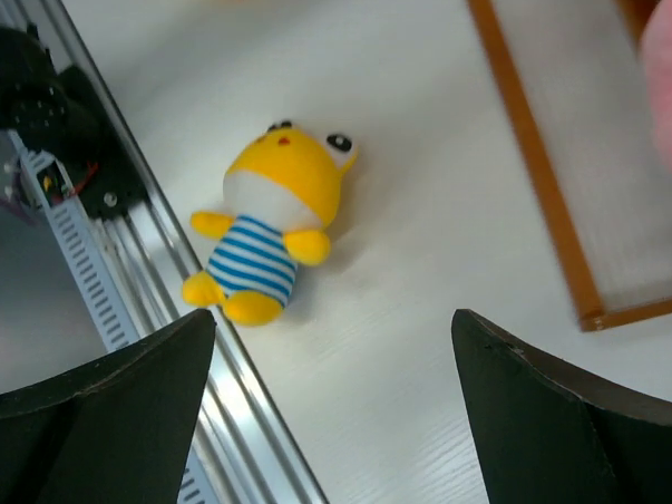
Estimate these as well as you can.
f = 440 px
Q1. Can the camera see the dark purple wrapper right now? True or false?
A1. false

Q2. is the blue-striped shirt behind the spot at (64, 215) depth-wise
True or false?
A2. false

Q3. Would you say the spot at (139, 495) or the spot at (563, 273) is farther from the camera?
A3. the spot at (563, 273)

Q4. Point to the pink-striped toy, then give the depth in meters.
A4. not in this picture

